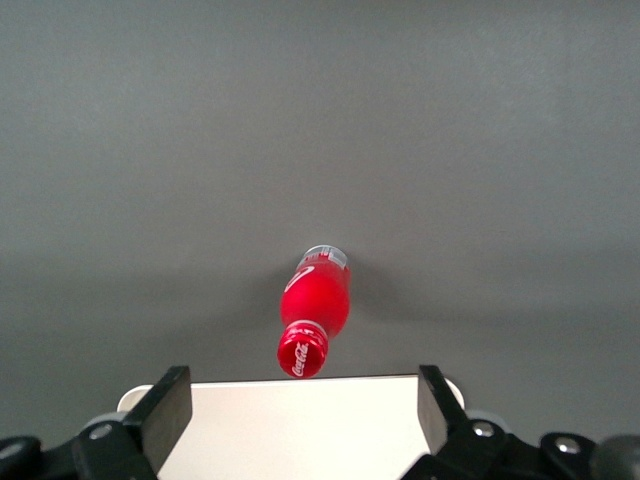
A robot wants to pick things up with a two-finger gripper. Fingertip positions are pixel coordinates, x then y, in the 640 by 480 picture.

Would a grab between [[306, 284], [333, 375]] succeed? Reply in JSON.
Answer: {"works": true}

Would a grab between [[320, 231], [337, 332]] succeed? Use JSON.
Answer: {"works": false, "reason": "finger_hits_object"}

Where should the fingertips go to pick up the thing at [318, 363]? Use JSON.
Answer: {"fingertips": [[268, 313], [346, 326]]}

